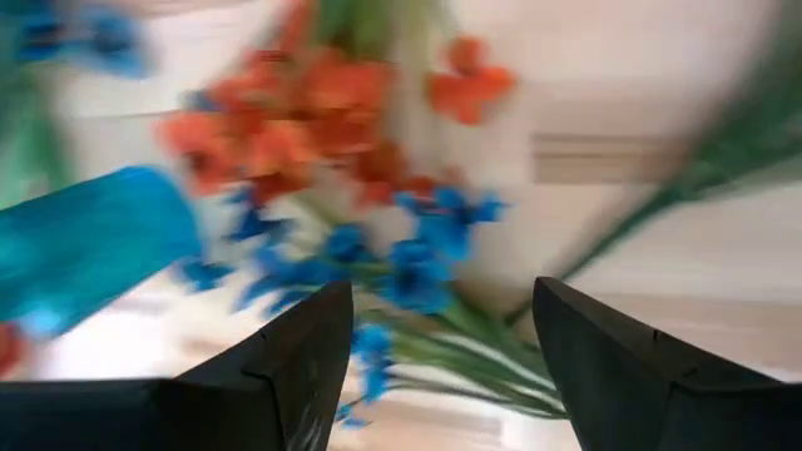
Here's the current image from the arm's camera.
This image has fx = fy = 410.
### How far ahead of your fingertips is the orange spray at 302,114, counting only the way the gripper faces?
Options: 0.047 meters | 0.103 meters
0.103 meters

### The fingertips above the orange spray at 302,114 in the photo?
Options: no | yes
no

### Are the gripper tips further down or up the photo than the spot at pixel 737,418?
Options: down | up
up

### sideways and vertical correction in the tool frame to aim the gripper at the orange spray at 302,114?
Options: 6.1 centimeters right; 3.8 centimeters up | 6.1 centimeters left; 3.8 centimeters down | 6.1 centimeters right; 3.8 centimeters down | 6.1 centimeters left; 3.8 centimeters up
6.1 centimeters left; 3.8 centimeters up

